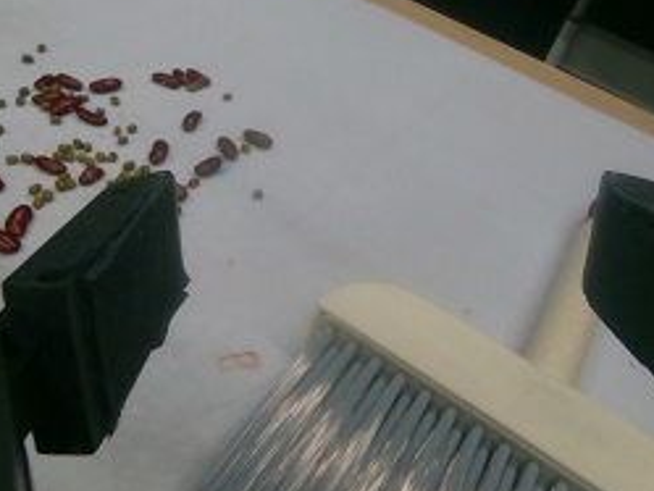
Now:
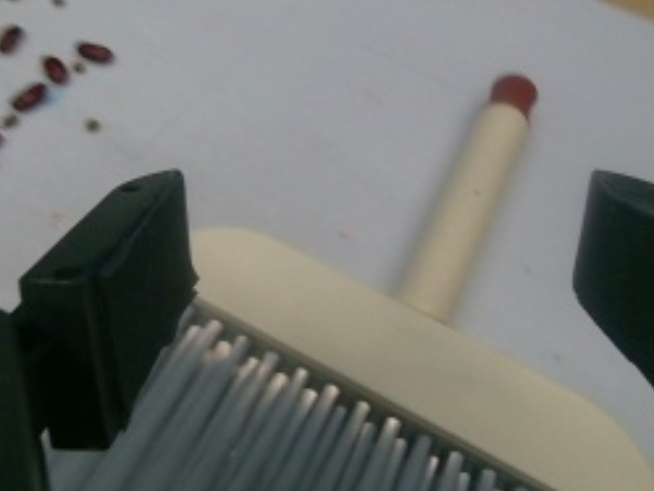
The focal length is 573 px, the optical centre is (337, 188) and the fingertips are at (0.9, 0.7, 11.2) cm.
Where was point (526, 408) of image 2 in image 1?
out of view
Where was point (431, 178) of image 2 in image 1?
[541, 275]
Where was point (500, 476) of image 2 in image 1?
out of view
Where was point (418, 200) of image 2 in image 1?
[532, 291]
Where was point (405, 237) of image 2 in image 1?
[524, 319]
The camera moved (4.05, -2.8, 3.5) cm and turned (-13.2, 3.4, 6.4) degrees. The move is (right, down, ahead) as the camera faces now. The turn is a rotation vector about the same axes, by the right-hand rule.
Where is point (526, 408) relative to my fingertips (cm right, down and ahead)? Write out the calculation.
Match in image 1: out of view, so can't triangulate
Depth by eye ≈ 16.1 cm
Right of the camera = (x - centre x) * depth / focal length = (526 - 337) * 16.1 / 573 = 5.3 cm
Down from the camera = (y - centre y) * depth / focal length = (408 - 188) * 16.1 / 573 = 6.2 cm
From the fingertips = (right, down, depth) - fingertips = (5.3, 6.2, 16.1) - (0.9, 0.7, 11.2) = (4.4, 5.5, 4.9) cm
Between the fingers? no
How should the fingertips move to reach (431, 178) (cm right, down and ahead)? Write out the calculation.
Match in image 1: (541, 275)
Lens distortion: small
Corrected for the turn = (541, 275) rotated by (13.2, -3.4, -6.4) degrees = (504, 121)
Parallax in x = 504 - 431 = 73 px
Pixels from centre = 504 - 337 = 167 px
Depth = (focal length * move right - pixels from centre * move ahead) / parallax = (573 * 4.05 - 167 * 3.5) / 73 = (2320.65 - 584.5) / 73 = 1736.15 / 73 = 23.8 cm
Right of the camera = (x - centre x) * depth / focal length = (431 - 337) * 23.8 / 573 = 3.9 cm
Down from the camera = (y - centre y) * depth / focal length = (178 - 188) * 23.8 / 573 = -0.4 cm
From the fingertips = (right, down, depth) - fingertips = (3.9, -0.4, 23.8) - (0.9, 0.7, 11.2) = (3.0, -1.1, 12.6) cm
Between the fingers? no
